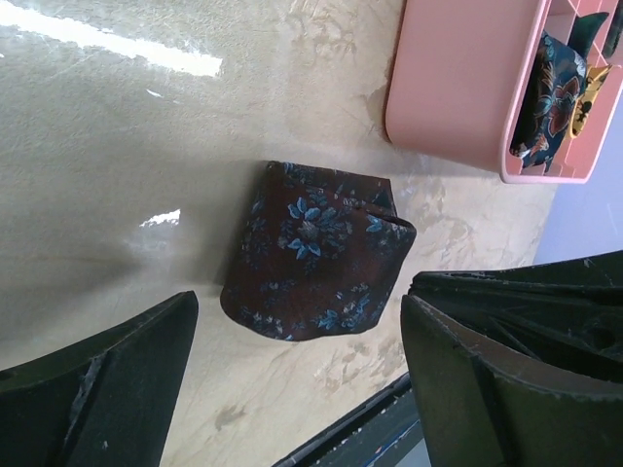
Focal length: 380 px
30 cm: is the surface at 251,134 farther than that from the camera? nope
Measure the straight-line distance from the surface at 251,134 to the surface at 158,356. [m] roughly 0.111 m
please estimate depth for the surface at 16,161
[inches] roughly 4.7 in
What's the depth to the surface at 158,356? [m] roughly 0.110 m
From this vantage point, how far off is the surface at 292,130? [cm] roughly 19.8 cm
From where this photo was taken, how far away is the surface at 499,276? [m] roughly 0.166 m
